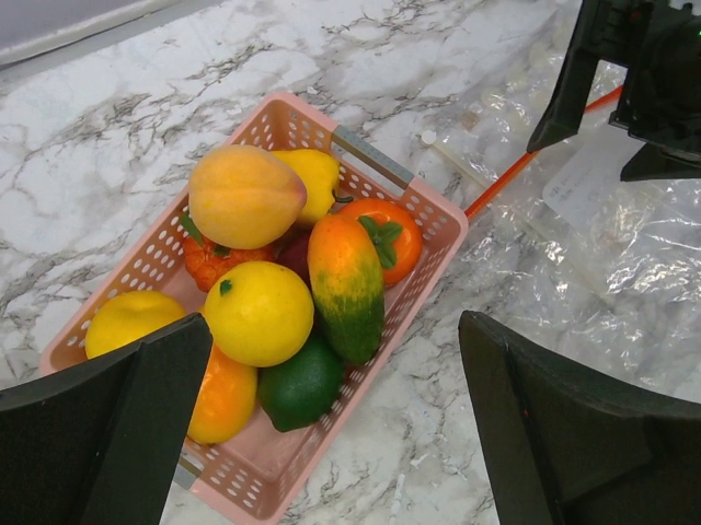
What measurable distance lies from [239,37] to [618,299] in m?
0.501

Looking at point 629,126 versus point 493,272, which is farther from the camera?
point 493,272

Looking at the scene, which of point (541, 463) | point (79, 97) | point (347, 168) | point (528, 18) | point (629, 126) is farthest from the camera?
point (528, 18)

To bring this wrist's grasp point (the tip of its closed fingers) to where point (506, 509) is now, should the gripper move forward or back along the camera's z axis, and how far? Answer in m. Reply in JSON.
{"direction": "back", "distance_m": 0.040}

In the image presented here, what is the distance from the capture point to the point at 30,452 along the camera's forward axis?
0.066 meters

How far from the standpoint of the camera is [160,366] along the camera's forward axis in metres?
0.110

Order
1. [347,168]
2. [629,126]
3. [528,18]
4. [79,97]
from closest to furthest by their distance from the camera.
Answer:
[629,126] → [347,168] → [79,97] → [528,18]

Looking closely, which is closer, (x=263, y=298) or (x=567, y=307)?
(x=263, y=298)

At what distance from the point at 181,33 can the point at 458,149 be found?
0.329 metres

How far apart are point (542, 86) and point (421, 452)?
1.407 feet

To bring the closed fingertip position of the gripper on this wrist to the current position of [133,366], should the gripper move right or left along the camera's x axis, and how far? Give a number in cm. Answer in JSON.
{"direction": "left", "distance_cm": 4.3}

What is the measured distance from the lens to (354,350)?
1.096 ft

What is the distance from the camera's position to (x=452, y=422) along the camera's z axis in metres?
0.408

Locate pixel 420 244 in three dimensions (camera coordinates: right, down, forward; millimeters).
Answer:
(58, -21, 384)

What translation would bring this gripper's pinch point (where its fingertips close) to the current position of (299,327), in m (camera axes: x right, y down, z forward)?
(-0.033, 0.024, 0.162)

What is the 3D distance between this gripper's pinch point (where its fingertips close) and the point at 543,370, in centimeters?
7.5

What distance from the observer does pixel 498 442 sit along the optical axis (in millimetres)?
114

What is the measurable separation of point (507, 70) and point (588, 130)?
0.384ft

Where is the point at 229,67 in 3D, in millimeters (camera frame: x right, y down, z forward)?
(-136, -218, 462)

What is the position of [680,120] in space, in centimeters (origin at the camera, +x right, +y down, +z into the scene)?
(21.9, -9.9, 28.5)

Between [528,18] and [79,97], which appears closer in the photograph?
[79,97]

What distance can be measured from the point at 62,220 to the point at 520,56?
0.530 meters

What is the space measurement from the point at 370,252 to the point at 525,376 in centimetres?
23.1

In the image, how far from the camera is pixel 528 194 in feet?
1.537

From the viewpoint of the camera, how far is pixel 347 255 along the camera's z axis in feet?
1.023

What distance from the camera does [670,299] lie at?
46.1 cm

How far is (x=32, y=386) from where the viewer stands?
0.084m
